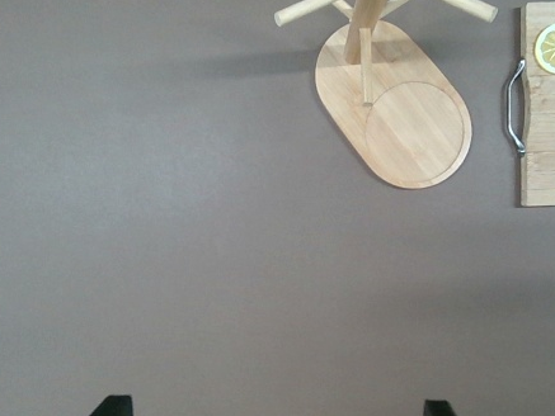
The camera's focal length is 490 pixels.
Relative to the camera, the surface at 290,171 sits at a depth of 0.61 meters.
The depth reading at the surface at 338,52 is 0.60 meters.
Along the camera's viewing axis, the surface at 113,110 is 0.62 meters out.
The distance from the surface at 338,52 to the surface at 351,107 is 0.07 meters.
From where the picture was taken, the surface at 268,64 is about 0.61 meters away.
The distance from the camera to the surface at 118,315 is 0.63 meters.
